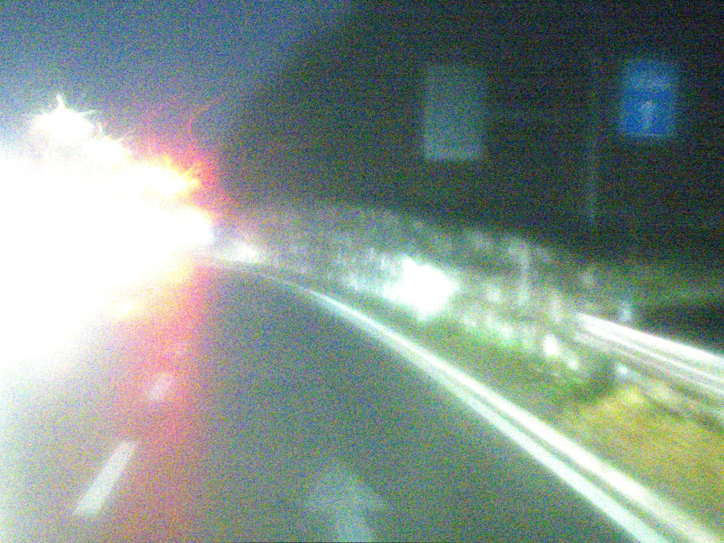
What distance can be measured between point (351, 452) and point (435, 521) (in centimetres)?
256

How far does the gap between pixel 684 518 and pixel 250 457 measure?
358cm

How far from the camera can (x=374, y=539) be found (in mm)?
7814

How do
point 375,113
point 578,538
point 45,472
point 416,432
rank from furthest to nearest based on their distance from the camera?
point 375,113 > point 416,432 > point 45,472 > point 578,538

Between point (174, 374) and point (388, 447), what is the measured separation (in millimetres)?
6582

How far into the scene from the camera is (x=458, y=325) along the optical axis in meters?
23.2

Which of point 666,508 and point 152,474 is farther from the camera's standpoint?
point 152,474

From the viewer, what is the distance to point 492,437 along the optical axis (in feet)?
40.3

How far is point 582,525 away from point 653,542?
547mm

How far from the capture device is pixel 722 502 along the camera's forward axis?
804cm

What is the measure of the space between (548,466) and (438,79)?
1497cm

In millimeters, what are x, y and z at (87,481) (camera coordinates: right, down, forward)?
(-1647, 1251, 9267)

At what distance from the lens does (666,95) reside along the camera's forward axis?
13106 millimetres

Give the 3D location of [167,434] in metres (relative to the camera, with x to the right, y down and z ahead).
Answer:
(-1.46, 1.21, 11.60)

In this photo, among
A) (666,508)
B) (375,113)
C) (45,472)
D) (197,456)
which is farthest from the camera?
(375,113)

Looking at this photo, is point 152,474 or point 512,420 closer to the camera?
point 152,474

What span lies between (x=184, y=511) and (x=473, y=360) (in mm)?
9433

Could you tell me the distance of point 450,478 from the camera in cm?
979

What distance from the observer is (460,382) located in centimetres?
1648

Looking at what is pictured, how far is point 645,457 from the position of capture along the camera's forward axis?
9637mm

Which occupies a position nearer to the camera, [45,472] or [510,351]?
[45,472]

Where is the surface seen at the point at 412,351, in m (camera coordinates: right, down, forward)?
(0.66, 1.06, 20.66)

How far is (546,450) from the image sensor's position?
11.1 m
